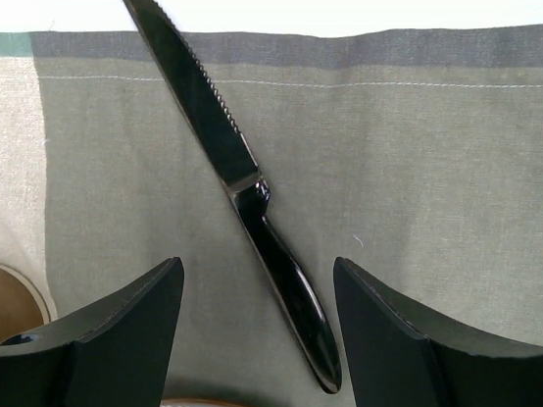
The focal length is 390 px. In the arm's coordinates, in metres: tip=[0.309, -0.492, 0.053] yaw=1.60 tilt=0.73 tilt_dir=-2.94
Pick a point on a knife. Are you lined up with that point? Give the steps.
Knife: pixel (207, 114)
Going straight down, the gripper lands at: (267, 250)
Error right in the image ≈ -0.026 m
Error up in the image ≈ 0.061 m
Image right, in the arm's axes = (cos(yaw), sin(yaw)) = (cos(1.60), sin(1.60)) = (-0.029, 1.000)
Image up, in the arm's axes = (-sin(yaw), cos(yaw)) = (-1.000, -0.029)
Move = error right × image right + error up × image up = -0.026 × (-0.029, 1.000) + 0.061 × (-1.000, -0.029) = (-0.060, -0.028) m
New position = tip + move = (0.309, -0.492) + (-0.060, -0.028) = (0.249, -0.520) m
Length of the move = √((-0.060)² + (-0.028)²) = 0.066 m
Lined up (within 0.02 m)? 0.066 ≥ 0.02, so no
